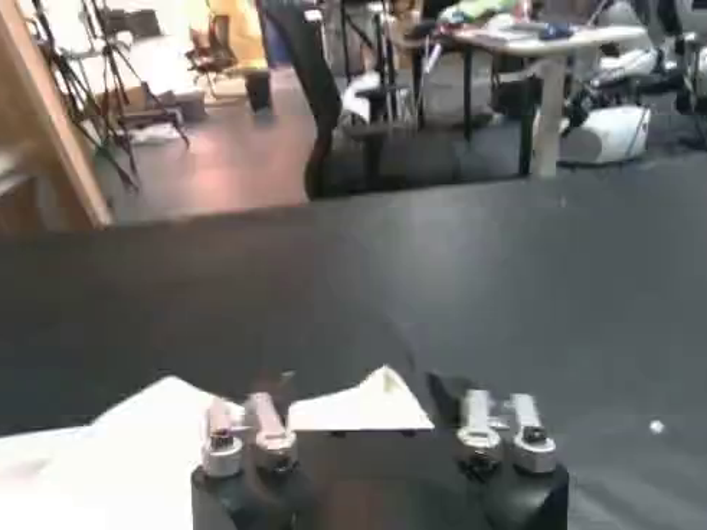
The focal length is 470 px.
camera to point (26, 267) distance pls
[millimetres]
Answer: Roughly 503 mm from the viewpoint.
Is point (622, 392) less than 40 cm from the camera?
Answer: Yes
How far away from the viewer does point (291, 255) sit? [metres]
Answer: I'd say 0.447 m.
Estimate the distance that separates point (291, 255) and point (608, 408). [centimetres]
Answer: About 28.9 cm, straight-line.
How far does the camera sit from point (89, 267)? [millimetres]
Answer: I'd say 483 mm.
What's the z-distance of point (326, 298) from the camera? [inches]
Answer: It's 14.8 in away.
